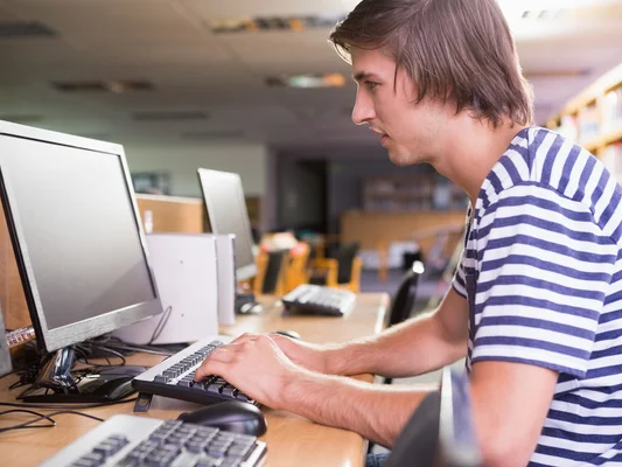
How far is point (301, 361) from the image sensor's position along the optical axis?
4.02 feet

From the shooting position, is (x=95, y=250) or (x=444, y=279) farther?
(x=444, y=279)

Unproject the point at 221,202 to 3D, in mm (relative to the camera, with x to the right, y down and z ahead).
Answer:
(-316, -109, 2194)

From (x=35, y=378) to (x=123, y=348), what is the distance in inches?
13.3

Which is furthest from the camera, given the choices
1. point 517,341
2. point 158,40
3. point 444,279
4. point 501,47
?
point 444,279

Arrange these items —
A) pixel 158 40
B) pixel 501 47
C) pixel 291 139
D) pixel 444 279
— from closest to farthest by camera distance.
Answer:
pixel 501 47, pixel 158 40, pixel 444 279, pixel 291 139

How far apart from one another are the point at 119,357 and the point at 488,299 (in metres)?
0.88

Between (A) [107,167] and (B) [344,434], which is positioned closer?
(B) [344,434]

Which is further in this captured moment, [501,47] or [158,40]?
[158,40]

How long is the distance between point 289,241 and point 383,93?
5.27 meters

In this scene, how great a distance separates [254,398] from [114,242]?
1.62 feet

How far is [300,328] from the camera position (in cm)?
182

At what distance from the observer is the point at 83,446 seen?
0.69 metres

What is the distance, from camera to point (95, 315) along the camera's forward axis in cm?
110

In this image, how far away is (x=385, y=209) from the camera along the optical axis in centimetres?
1488

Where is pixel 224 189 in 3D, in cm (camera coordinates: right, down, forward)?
(-32, -16, 228)

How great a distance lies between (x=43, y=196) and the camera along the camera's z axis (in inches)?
40.1

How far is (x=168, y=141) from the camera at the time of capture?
1199cm

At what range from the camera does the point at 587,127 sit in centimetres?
486

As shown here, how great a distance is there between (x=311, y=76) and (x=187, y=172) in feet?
21.8

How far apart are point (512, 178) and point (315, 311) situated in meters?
1.33

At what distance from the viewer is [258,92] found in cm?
759

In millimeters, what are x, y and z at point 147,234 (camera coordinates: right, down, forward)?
(-409, 1, 1562)
